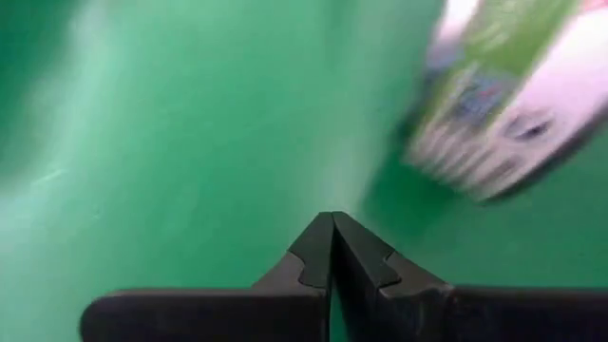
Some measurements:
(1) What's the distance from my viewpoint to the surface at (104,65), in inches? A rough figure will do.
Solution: About 5 in.
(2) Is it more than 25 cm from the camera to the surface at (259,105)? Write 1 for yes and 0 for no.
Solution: 0
